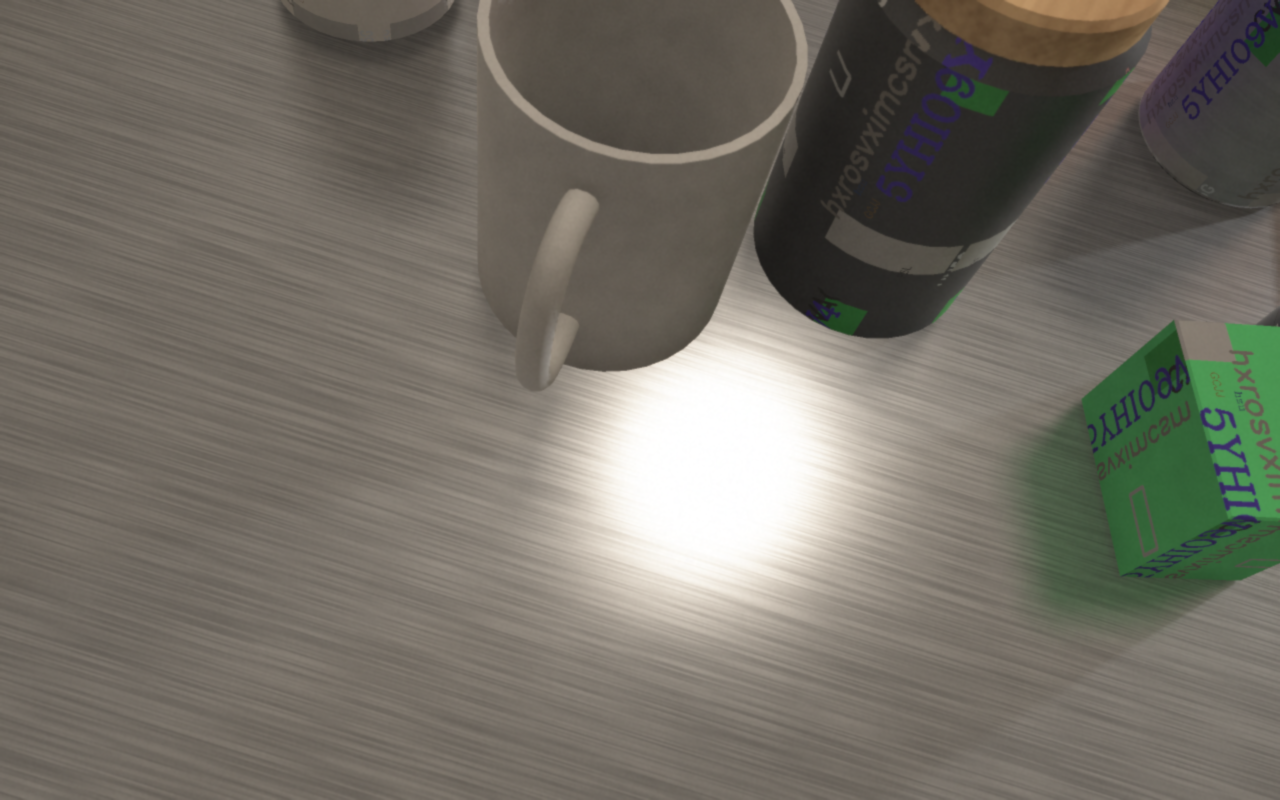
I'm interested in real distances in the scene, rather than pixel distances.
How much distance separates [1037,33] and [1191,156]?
0.700ft

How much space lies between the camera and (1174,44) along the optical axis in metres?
0.473

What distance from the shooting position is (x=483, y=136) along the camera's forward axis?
0.294 m

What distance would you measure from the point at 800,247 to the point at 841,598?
0.117 meters

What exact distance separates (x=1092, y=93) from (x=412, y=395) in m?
0.220

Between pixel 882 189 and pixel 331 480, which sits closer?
pixel 882 189

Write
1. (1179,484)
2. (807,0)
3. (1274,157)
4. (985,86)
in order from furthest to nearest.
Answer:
(807,0) > (1274,157) > (1179,484) > (985,86)

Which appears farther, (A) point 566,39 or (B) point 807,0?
(B) point 807,0

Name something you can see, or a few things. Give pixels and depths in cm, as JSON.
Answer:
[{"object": "mug", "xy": [627, 198], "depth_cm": 27.2}]

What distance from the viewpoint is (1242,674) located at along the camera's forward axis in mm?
341

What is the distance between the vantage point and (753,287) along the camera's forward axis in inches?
15.04

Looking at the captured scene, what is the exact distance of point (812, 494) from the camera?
348 mm

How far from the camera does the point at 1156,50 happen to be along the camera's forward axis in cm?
47.0

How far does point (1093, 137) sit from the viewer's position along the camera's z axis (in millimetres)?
440

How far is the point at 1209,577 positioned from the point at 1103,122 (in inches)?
7.94

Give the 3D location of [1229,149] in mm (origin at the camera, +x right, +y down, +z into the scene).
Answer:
(230, -98, 406)

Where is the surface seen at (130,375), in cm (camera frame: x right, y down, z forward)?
(-16.3, -0.8, 33.3)

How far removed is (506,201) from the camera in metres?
0.299
